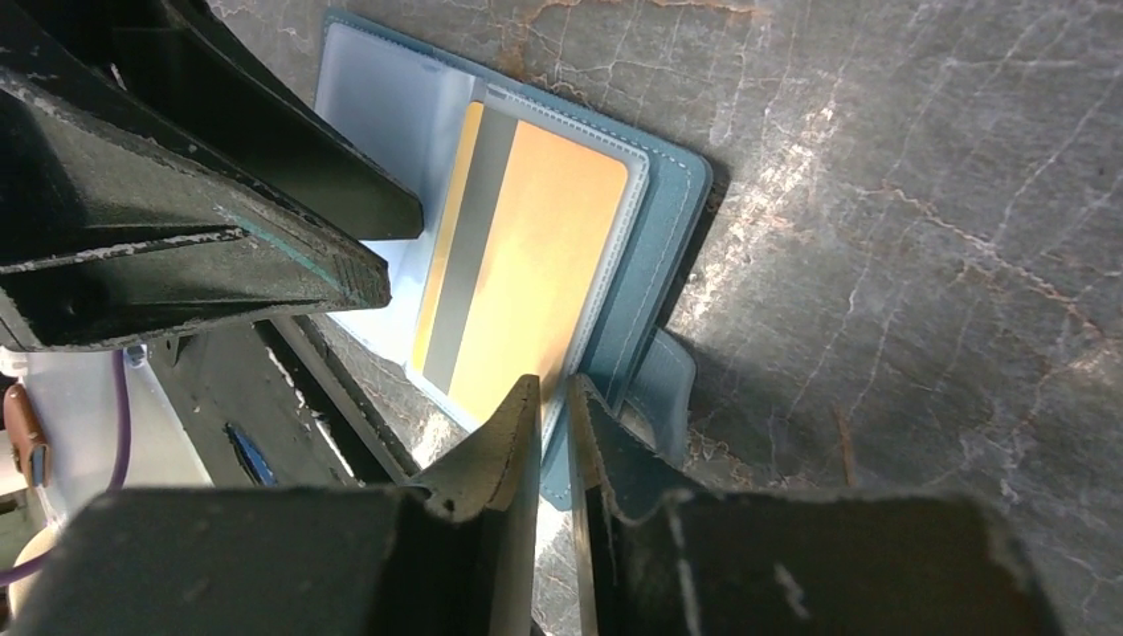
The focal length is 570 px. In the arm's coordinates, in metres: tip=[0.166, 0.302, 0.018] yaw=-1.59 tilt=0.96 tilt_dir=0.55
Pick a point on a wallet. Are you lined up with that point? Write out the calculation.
Wallet: at (531, 277)
Spot straight below the gripper: (575, 379)
Error right in the image ≈ -0.009 m
Error up in the image ≈ 0.028 m
Image right, in the arm's axes = (cos(yaw), sin(yaw)) = (cos(-1.59), sin(-1.59)) = (-0.019, -1.000)
Image up, in the arm's axes = (-sin(yaw), cos(yaw)) = (1.000, -0.019)
Move = error right × image right + error up × image up = -0.009 × (-0.019, -1.000) + 0.028 × (1.000, -0.019) = (0.028, 0.008) m
Goal = tip + move = (0.166, 0.302) + (0.028, 0.008) = (0.194, 0.310) m
Distance to move = √(0.028² + 0.008²) = 0.029 m
Lined up (within 0.02 m)? 0.029 ≥ 0.02, so no
